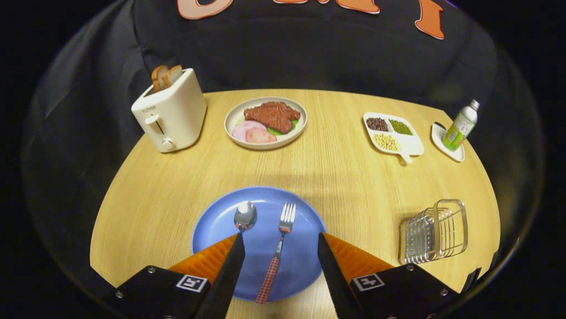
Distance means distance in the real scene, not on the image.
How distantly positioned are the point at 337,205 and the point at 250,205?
14.6 cm

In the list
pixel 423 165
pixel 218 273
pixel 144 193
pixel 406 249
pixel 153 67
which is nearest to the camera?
pixel 218 273

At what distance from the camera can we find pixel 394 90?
581 millimetres

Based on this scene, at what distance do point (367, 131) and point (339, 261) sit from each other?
0.410 metres

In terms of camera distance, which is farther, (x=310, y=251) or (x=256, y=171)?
(x=256, y=171)

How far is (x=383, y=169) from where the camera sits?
0.338m

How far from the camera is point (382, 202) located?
0.935ft

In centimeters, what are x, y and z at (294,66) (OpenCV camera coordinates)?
(4.3, -39.9, 58.8)

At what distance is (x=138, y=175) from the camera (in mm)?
342

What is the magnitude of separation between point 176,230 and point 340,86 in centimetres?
73.4

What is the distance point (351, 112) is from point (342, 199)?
1.054ft

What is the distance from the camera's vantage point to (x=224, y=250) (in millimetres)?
110

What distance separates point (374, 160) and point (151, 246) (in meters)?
0.501

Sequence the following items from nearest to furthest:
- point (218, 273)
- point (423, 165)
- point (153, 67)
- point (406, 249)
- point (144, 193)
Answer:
point (218, 273)
point (406, 249)
point (144, 193)
point (423, 165)
point (153, 67)

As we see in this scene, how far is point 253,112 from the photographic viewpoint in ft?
1.459

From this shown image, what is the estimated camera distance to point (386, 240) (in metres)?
0.234

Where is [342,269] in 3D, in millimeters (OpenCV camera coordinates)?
(36, 75, 84)

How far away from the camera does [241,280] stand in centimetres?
19.9

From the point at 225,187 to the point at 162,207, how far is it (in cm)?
14.6

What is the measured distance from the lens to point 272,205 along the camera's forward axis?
28.5cm

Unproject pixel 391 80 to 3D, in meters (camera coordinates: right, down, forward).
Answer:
(0.426, -0.359, 0.549)

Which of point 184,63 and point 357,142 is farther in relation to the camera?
point 184,63

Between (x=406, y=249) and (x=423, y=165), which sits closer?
(x=406, y=249)
